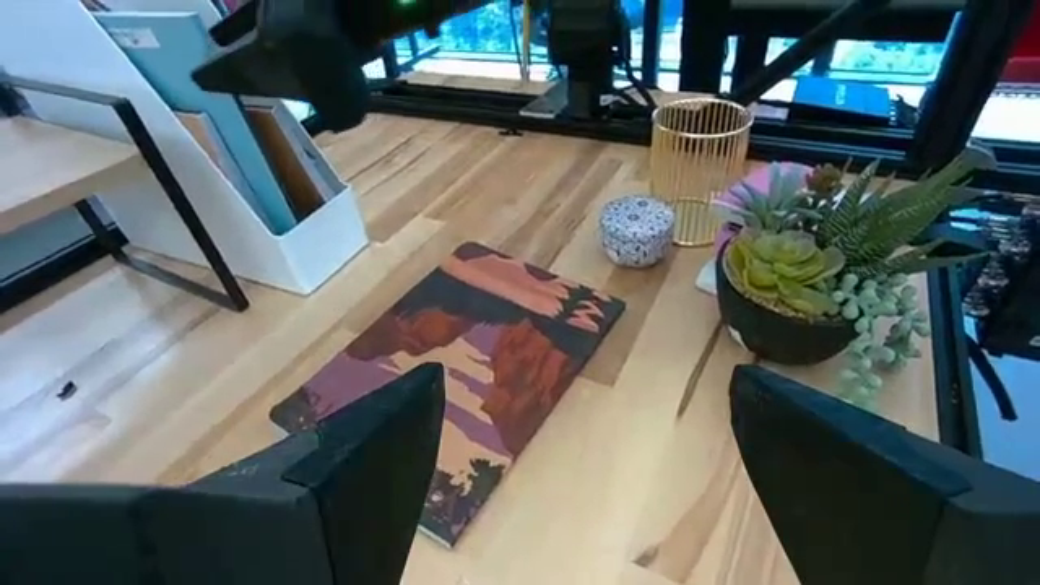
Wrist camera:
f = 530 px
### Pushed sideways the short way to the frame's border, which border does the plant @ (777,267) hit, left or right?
right

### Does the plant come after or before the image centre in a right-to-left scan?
before

